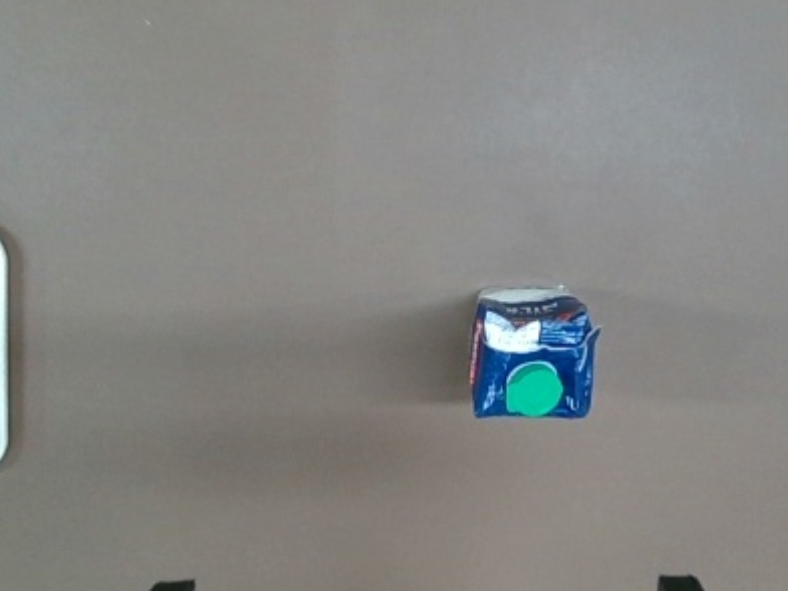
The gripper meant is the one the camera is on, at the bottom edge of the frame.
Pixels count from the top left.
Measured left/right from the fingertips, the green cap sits 2in to the right.
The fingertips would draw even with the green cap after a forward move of 11in.
